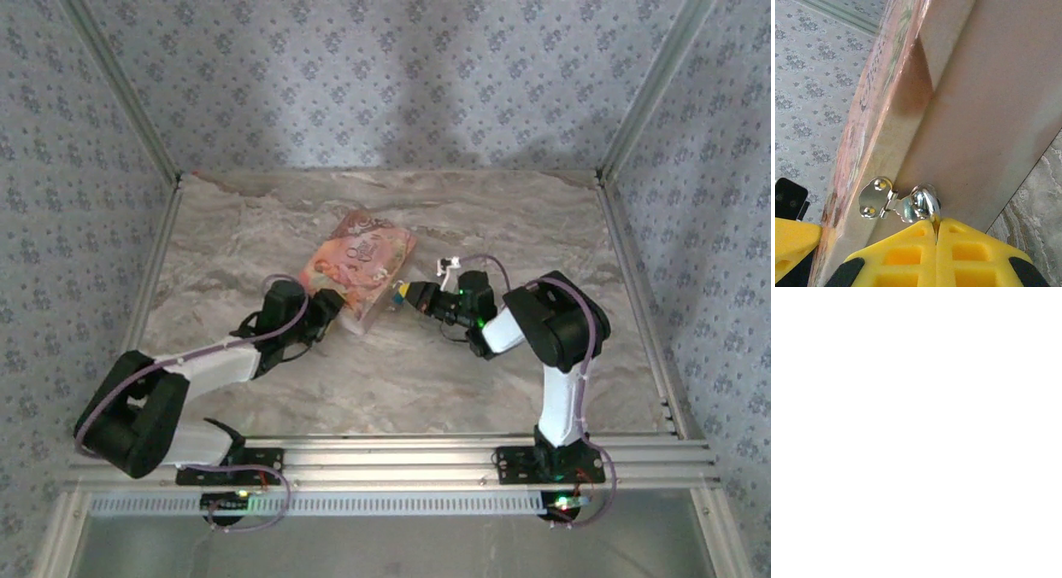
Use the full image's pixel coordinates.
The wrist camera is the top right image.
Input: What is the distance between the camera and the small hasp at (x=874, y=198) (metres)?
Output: 0.106 m.
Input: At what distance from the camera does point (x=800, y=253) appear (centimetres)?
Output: 18.2 cm.
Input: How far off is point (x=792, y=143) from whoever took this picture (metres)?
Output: 0.650 m.
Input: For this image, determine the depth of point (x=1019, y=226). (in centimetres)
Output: 12.0 cm.
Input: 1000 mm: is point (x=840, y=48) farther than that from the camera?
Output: No.
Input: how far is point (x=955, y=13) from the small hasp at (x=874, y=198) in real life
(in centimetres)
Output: 8.0 cm.
